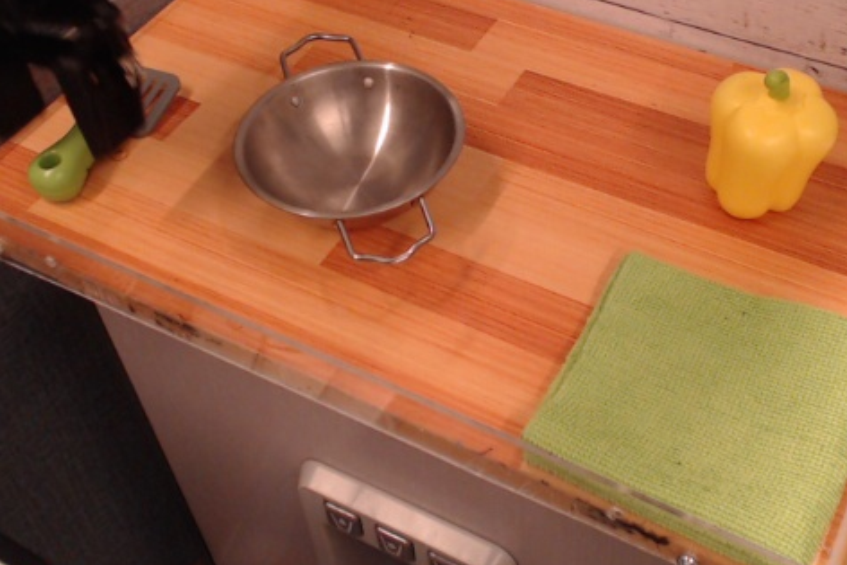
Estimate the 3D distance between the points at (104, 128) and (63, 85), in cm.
2.2
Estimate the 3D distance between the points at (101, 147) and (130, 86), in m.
0.027
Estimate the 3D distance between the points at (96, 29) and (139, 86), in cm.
3.1
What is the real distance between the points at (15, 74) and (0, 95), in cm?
1.1
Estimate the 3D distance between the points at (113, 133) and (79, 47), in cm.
4.2
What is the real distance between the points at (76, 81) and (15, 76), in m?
0.070
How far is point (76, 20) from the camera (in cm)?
39.8
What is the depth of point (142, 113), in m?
0.445
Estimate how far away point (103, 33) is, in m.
0.403
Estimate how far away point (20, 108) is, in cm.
46.6
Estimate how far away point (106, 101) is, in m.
0.418
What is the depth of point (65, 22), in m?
0.400
